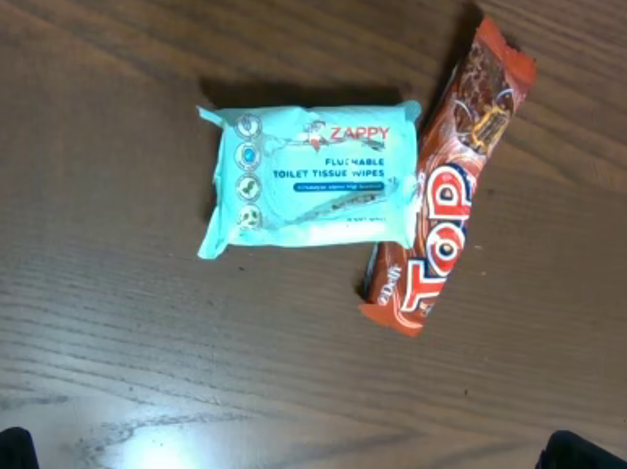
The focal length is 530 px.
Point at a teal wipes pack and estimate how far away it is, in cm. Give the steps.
Location: (318, 165)
Opposite edges: (214, 183), (414, 176)
Apparent size = √((414 − 214)² + (183 − 176)²) = 200 px
True size ≈ 10.9 cm
Distance from the camera = focal length × true size ÷ apparent size = 530 × 10.9 ÷ 200 = 28.9 cm
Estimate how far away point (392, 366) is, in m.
0.337
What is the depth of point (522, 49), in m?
0.318
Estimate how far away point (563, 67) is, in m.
0.326
